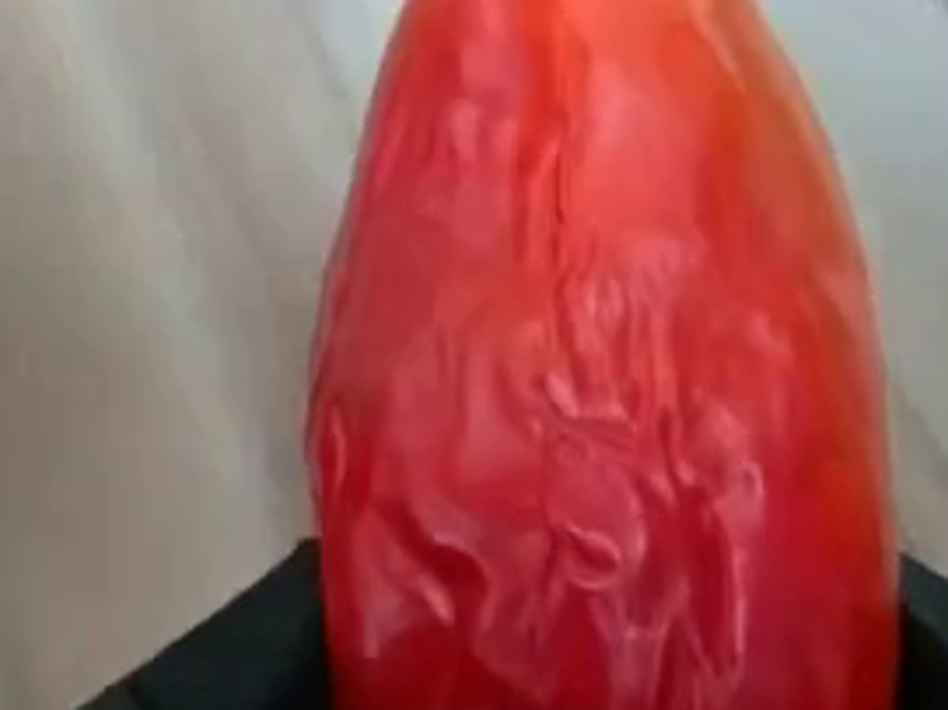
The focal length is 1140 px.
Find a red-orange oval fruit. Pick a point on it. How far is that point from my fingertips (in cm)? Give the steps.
Where the fingertips would meet: pixel (604, 595), depth ≈ 10.9 cm
Red-orange oval fruit: pixel (603, 396), depth ≈ 7.9 cm
Ahead = object depth - fingertip depth = 7.9 - 10.9 = -3.0 cm
Right of the fingertips ≈ -0.3 cm
Down from the fingertips ≈ -1.9 cm
Straight-line distance = √(ahead² + right² + down²) = √((-3.0)² + (-0.3)² + (-1.9)²) = 3.6 cm
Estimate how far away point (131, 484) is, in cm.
14.7
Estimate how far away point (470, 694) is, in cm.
7.6
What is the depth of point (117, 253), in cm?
16.0
